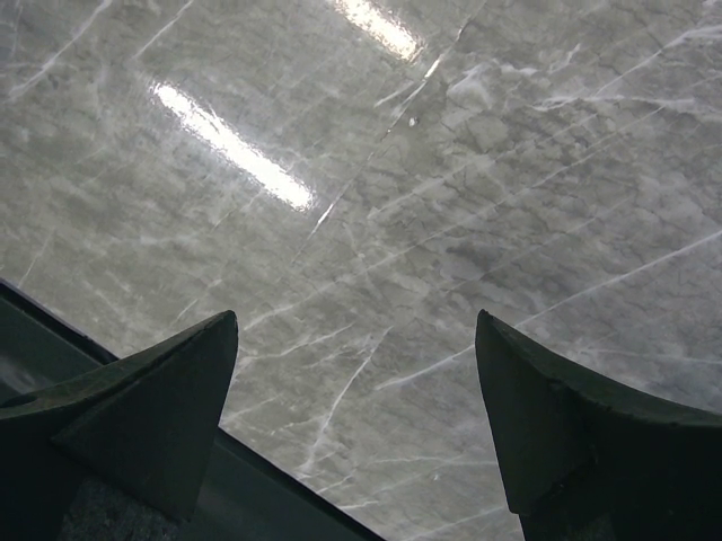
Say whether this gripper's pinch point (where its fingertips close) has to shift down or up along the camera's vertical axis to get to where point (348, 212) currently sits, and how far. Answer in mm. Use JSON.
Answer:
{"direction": "up", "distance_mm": 52}

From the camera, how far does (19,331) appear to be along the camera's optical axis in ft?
1.048

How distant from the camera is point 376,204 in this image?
10.43 inches

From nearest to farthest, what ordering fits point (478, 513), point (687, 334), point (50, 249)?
point (687, 334) → point (50, 249) → point (478, 513)

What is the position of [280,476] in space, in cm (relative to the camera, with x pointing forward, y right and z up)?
(33.7, -6.8, -15.9)

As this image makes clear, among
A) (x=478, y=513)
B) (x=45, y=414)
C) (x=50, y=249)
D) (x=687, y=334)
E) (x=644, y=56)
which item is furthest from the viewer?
(x=478, y=513)

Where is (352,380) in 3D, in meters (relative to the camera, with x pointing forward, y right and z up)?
(0.303, -0.012, -0.077)

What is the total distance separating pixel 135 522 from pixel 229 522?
31.3cm

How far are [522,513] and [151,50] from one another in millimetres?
286

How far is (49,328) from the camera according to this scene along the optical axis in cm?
31.8

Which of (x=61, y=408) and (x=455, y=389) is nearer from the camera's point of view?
(x=61, y=408)

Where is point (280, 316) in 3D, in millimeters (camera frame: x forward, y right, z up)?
(294, -59, -32)

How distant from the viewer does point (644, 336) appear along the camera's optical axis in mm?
272

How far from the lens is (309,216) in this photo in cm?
27.2

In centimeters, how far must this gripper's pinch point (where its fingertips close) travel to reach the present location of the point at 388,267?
12.9

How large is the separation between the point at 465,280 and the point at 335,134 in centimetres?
11.6

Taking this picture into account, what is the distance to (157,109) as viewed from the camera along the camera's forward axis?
26.2cm

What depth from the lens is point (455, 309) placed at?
280 mm

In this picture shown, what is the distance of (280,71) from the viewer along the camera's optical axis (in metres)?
0.248

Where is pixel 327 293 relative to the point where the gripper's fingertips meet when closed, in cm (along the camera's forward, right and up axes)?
(13.7, -2.2, 0.2)

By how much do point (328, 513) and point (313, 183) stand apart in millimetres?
254

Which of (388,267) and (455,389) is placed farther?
(455,389)

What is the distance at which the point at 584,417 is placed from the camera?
0.072 meters

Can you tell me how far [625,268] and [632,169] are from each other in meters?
0.058

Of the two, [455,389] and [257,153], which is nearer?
[257,153]

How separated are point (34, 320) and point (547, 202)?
358 millimetres

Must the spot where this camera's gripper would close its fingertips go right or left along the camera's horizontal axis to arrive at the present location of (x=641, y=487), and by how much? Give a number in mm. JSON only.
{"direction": "right", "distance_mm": 42}
